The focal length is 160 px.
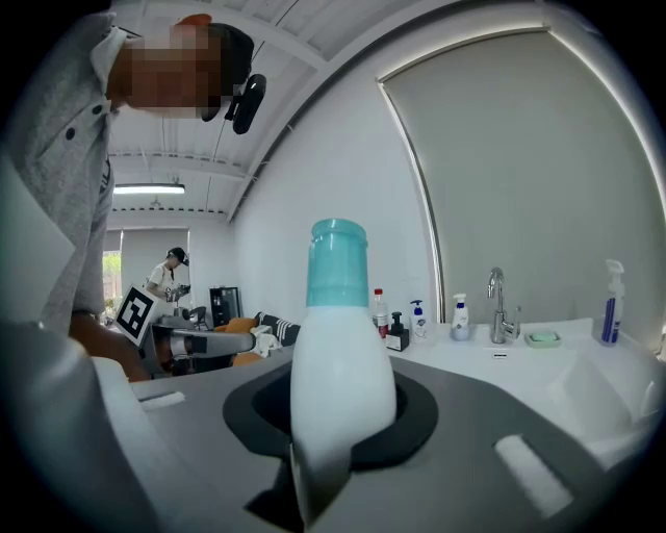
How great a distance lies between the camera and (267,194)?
1.724 metres

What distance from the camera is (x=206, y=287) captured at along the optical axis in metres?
2.741

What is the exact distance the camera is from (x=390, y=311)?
2.378 feet

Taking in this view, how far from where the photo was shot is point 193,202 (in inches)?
92.59

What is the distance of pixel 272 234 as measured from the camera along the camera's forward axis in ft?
5.370

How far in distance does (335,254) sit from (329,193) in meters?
1.053

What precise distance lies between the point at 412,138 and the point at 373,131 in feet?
0.776

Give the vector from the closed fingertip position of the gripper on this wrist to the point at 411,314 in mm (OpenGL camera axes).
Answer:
(304, -124, -452)

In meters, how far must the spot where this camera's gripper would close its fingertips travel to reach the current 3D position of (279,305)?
1.622

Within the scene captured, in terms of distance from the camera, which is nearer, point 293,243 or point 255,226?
point 293,243

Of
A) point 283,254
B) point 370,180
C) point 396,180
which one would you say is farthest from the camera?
point 283,254

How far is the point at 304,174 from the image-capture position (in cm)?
118.7

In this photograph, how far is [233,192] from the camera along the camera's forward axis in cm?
244.4

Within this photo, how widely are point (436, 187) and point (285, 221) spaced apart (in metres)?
1.235

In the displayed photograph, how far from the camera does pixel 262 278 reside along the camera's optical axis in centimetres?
188.3

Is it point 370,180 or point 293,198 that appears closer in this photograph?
point 370,180

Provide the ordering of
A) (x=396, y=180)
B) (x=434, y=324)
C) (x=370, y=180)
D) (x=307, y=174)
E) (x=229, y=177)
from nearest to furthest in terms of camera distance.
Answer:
(x=434, y=324), (x=396, y=180), (x=370, y=180), (x=307, y=174), (x=229, y=177)

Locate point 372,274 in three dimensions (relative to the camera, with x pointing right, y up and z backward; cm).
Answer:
(19.3, -2.7, -79.5)

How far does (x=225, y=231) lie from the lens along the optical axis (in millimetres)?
3101

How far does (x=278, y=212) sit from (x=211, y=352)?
1.600 metres

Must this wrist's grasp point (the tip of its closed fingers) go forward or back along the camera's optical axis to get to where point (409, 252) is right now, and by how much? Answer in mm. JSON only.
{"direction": "forward", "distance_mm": 544}

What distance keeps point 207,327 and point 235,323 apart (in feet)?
5.961

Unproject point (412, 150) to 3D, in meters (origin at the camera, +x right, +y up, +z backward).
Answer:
(0.448, 0.680, -0.721)

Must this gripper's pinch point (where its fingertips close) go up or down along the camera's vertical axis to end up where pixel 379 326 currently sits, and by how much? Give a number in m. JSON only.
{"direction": "down", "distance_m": 0.167}

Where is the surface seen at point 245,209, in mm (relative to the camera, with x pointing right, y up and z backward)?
(-1589, 1057, -2487)

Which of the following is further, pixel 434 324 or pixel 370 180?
pixel 370 180

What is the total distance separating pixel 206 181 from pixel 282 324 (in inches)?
101.13
